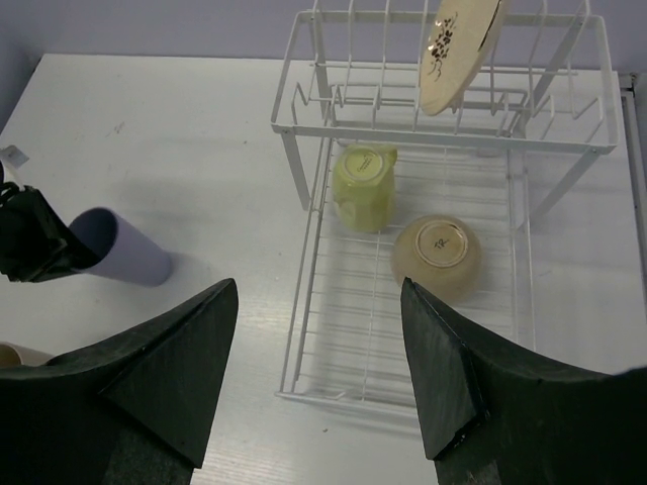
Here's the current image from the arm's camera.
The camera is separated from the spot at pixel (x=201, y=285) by 595mm.
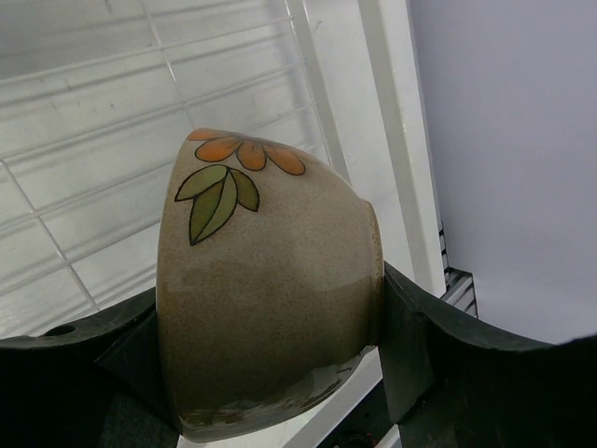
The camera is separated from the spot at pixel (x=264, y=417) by 111mm.
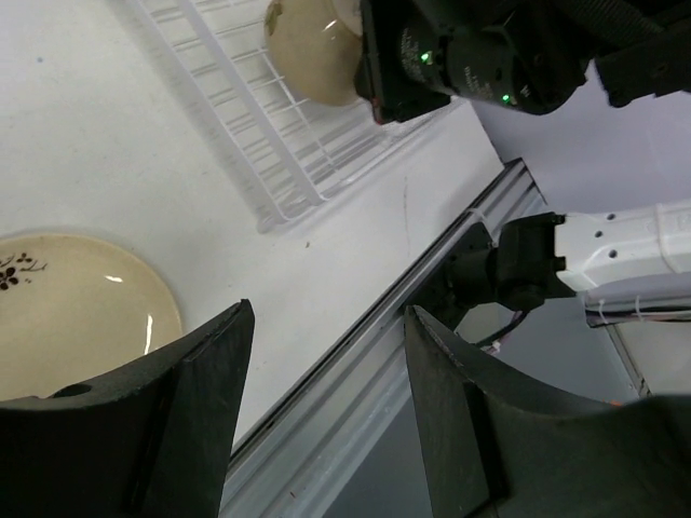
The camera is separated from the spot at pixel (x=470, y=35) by 207mm.
